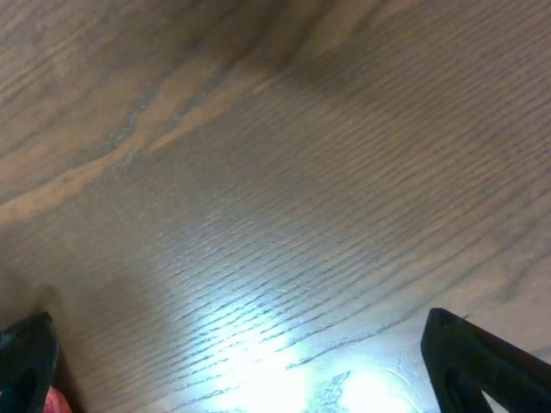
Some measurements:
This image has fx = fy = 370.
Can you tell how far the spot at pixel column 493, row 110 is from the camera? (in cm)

22.1 centimeters.

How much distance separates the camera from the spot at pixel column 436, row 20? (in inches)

8.5 inches.

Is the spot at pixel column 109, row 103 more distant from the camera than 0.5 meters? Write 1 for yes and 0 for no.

0

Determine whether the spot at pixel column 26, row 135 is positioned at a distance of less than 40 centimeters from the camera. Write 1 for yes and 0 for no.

1

